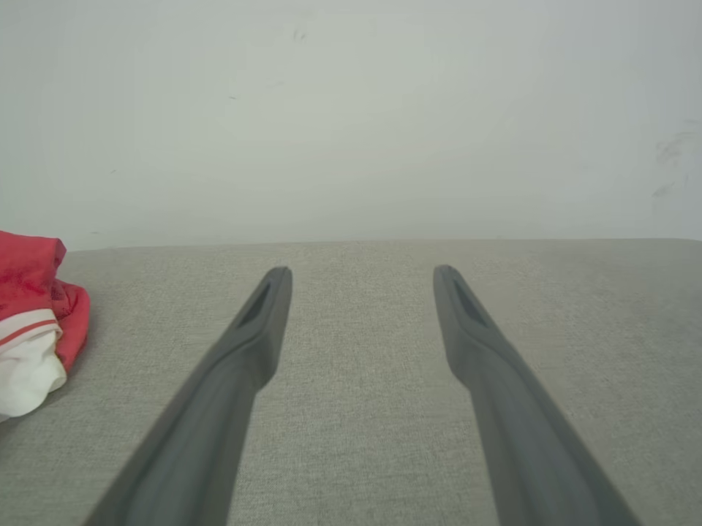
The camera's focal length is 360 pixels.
- Depth-wise, which is further back, pixel 81,237 or pixel 221,294?
A: pixel 221,294
B: pixel 81,237
- B
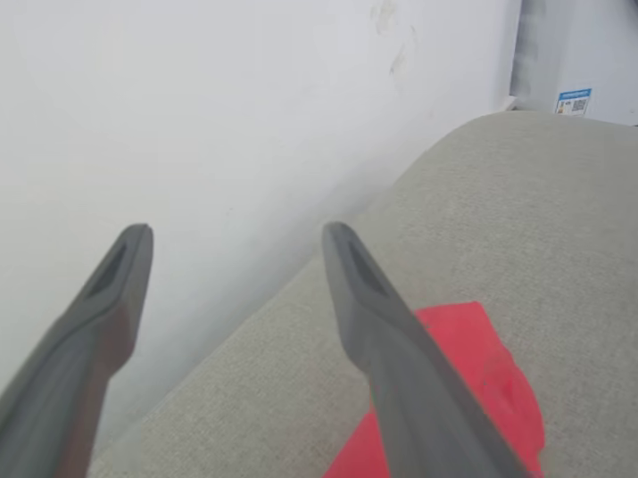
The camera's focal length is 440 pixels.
- Depth-wise, which is further back, pixel 414,453 or pixel 582,465?
A: pixel 414,453
B: pixel 582,465
- B
